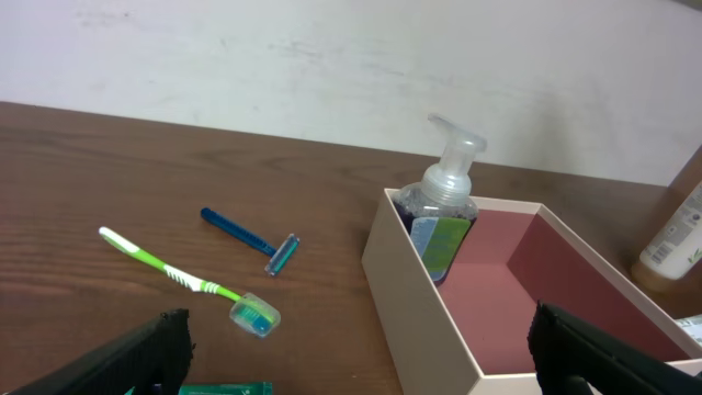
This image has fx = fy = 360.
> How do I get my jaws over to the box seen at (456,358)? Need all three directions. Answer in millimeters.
63 mm right / 109 mm down / 79 mm forward
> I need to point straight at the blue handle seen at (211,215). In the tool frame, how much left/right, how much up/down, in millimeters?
153 mm left / 111 mm down
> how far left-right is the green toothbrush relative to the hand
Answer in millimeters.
80 mm left
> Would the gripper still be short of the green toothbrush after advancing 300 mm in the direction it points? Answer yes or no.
No
